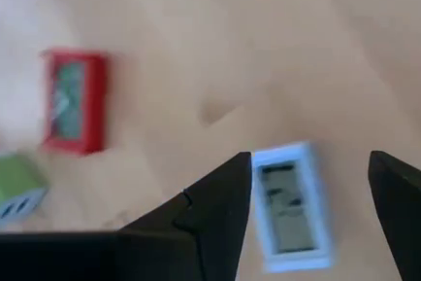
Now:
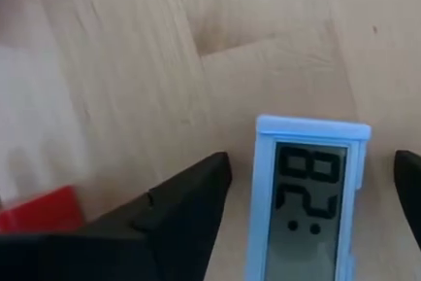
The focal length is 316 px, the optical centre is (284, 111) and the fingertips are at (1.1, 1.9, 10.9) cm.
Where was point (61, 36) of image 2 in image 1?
[140, 137]
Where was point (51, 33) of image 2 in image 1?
[136, 137]
